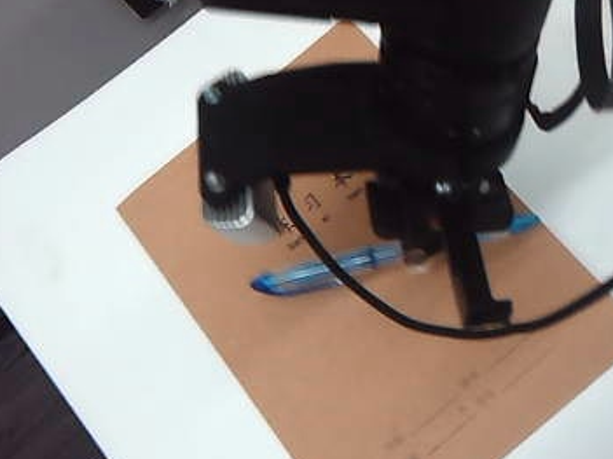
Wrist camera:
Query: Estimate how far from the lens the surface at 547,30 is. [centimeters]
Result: 43.7 cm
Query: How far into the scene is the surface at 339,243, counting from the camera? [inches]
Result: 17.3 in
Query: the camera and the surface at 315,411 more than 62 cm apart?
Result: no
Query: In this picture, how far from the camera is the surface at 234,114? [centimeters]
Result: 31.8 cm
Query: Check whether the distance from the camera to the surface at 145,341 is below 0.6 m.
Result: yes
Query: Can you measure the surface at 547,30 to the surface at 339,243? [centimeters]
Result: 16.8 cm
